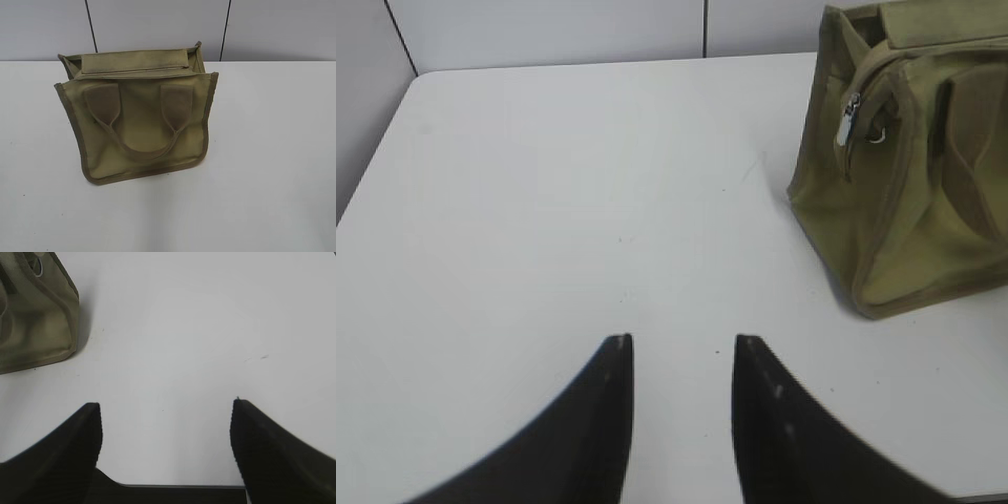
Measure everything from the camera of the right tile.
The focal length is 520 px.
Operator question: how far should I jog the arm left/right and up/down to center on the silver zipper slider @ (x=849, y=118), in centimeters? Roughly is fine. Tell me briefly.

12 cm right and 2 cm up, roughly.

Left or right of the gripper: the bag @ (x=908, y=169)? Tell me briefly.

Looks like right.

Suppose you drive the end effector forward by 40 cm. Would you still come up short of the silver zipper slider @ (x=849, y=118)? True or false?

false

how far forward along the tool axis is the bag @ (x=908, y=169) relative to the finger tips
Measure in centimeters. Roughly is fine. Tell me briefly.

About 22 cm along the axis.

